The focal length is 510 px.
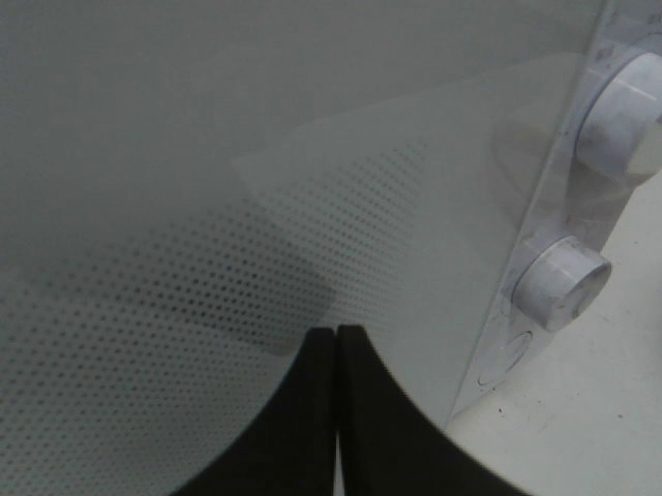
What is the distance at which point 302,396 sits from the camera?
0.086 m

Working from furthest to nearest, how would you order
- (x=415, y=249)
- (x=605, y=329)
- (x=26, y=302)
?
(x=605, y=329), (x=415, y=249), (x=26, y=302)

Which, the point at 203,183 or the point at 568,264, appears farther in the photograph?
the point at 568,264

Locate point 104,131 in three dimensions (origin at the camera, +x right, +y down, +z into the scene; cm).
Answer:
(-3.3, -1.4, 7.6)

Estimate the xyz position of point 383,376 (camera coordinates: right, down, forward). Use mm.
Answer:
(10, 27, 93)

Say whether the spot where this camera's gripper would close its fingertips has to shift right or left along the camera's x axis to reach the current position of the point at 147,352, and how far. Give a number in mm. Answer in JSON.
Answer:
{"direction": "left", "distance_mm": 35}

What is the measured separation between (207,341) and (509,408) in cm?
22.0

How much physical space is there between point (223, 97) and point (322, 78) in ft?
0.064

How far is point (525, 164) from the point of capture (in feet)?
0.489

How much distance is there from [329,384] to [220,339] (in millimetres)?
29

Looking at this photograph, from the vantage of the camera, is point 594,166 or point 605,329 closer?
point 594,166

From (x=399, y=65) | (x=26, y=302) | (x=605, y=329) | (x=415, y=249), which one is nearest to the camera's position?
(x=26, y=302)

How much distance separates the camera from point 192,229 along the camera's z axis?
9.2cm

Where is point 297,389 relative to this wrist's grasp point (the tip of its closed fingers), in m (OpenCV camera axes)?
(-0.005, -0.003, -0.032)

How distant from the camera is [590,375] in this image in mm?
291

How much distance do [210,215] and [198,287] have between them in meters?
0.016

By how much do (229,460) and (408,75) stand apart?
7.8 centimetres

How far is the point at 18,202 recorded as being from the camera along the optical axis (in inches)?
2.89

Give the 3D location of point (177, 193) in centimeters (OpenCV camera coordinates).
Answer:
(-2.6, -0.5, 8.7)

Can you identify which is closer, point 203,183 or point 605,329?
point 203,183

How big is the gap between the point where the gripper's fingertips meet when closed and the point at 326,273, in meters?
0.020

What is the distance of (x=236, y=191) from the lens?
0.307ft

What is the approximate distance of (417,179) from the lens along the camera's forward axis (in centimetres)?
12.4

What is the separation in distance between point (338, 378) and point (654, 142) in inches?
4.38

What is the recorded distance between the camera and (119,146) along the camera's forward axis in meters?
0.078

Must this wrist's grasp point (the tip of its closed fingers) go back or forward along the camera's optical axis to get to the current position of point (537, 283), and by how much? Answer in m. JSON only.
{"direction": "forward", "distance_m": 0.065}

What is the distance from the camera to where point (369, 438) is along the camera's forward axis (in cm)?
7.4
